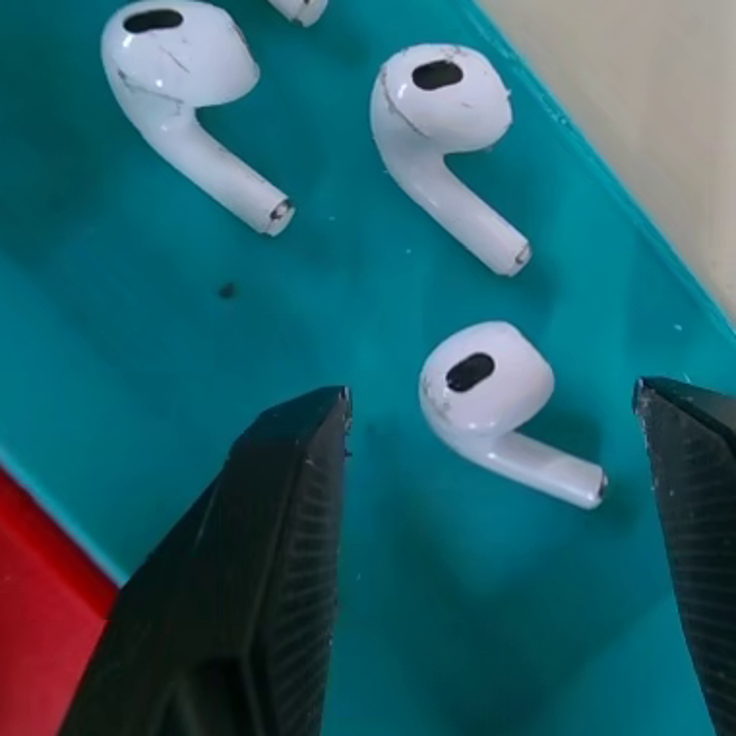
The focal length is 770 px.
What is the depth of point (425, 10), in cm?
11.6
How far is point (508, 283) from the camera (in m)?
0.120
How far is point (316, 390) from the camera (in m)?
0.106
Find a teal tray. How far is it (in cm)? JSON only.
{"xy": [101, 322], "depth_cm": 11.1}
